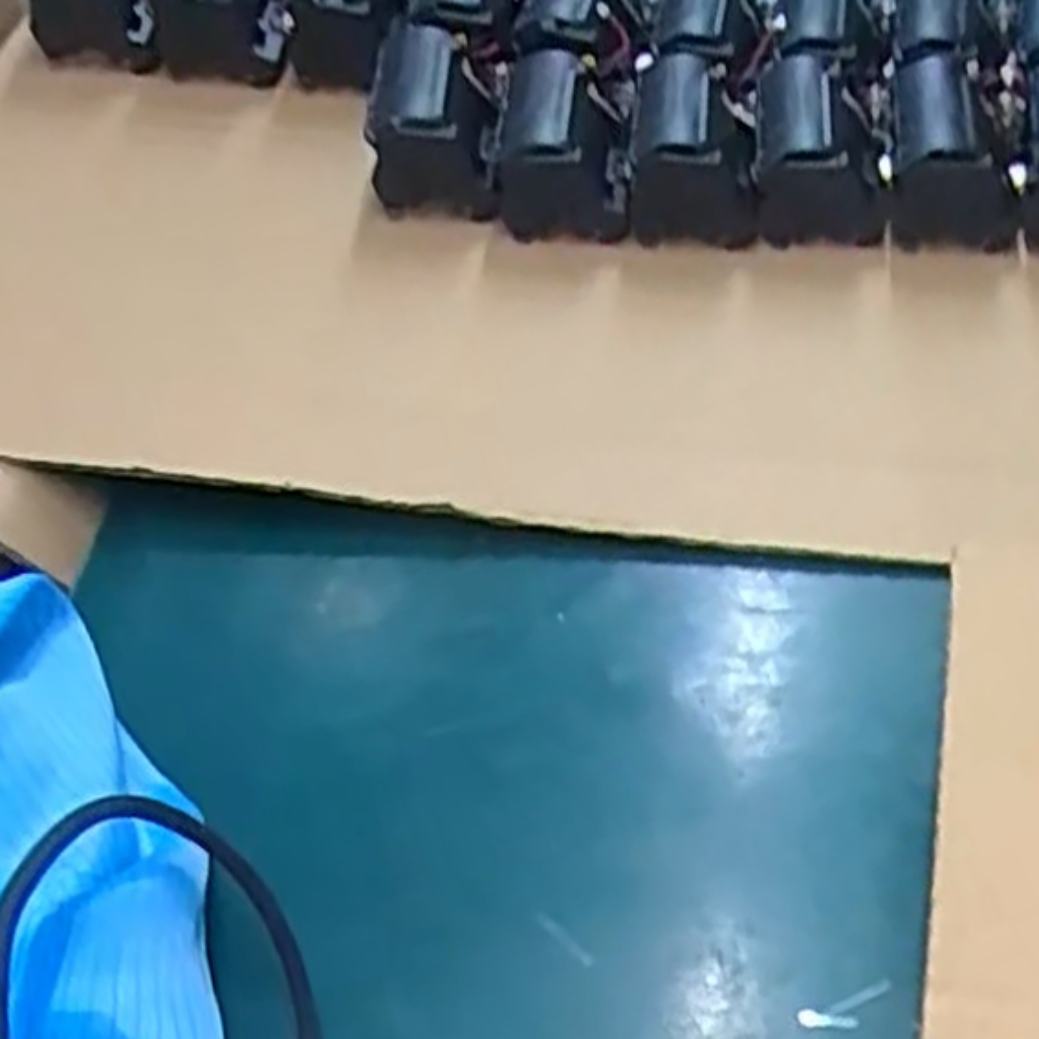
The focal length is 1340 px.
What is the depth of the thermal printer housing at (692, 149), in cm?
48.4
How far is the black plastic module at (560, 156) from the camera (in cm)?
48.5
